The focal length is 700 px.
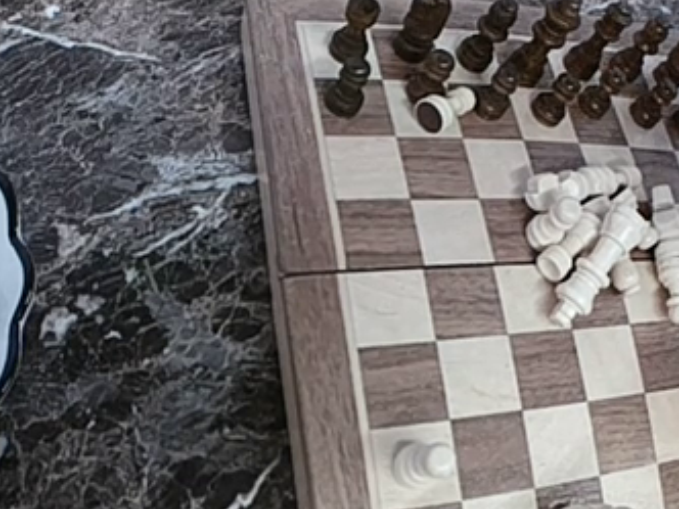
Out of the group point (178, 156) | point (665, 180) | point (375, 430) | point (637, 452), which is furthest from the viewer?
point (665, 180)

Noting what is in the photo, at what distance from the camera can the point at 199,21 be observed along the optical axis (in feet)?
1.06

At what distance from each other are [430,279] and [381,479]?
0.257 feet

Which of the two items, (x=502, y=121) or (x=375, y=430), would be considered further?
(x=502, y=121)

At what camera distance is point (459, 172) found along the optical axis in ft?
0.95

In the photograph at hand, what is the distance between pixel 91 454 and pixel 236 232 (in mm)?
106

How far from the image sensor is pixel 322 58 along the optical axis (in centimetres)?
29.9

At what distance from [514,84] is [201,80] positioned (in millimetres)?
138

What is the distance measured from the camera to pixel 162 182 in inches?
11.26

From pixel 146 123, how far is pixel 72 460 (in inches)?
5.77

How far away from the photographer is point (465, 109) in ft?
0.97

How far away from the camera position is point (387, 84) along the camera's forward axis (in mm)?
301

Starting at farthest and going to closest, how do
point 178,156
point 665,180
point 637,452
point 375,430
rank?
point 665,180 → point 178,156 → point 637,452 → point 375,430

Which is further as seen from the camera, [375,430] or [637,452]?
[637,452]

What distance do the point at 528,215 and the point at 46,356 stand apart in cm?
20.3

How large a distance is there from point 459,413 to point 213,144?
15.2 cm

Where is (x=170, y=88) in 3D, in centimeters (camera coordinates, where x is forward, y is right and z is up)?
(30.6, -7.4, 7.6)

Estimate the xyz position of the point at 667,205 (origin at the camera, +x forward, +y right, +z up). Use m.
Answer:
(0.295, 0.148, 0.025)

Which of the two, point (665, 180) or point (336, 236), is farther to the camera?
point (665, 180)

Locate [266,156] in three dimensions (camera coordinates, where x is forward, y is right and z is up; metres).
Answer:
(0.275, -0.028, 0.039)

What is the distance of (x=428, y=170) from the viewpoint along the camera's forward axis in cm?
28.8

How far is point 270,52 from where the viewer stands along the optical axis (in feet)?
0.97

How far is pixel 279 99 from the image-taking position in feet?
0.93
